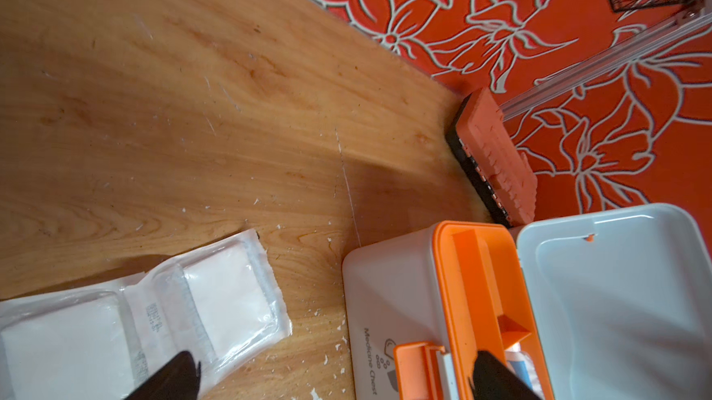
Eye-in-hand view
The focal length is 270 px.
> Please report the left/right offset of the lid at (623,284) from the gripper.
right 31.8 cm
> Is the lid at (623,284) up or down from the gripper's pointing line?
down
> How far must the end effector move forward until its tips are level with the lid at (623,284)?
roughly 17.2 cm
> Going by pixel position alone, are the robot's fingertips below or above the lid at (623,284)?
below
